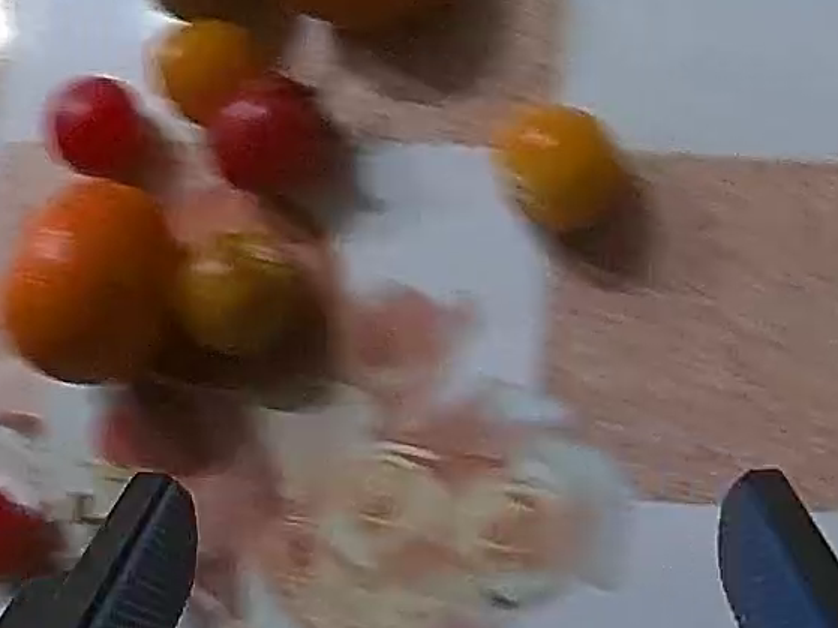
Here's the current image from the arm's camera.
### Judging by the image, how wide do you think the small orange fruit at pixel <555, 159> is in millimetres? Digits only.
19

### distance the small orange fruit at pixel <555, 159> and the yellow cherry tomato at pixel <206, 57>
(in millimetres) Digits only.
72

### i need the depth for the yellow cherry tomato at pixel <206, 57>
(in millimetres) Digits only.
173

